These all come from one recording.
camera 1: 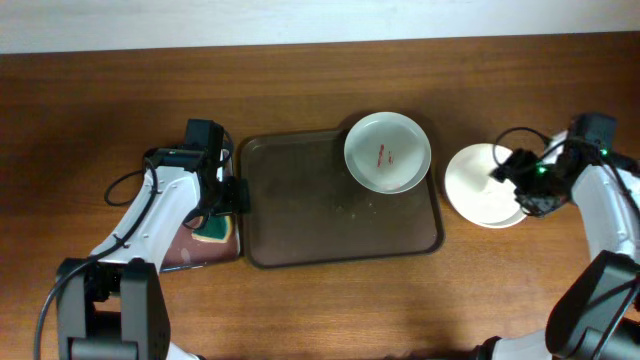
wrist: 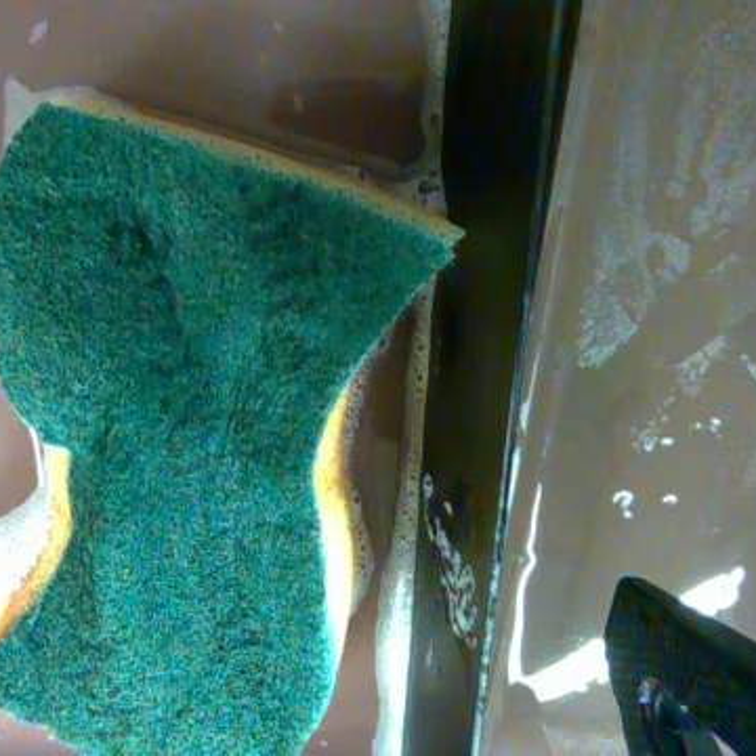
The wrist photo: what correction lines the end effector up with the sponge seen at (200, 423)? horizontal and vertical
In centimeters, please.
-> Left: 1.4cm, then up: 1.9cm
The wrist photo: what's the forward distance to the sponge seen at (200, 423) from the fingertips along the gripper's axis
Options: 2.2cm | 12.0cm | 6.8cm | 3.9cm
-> 2.2cm
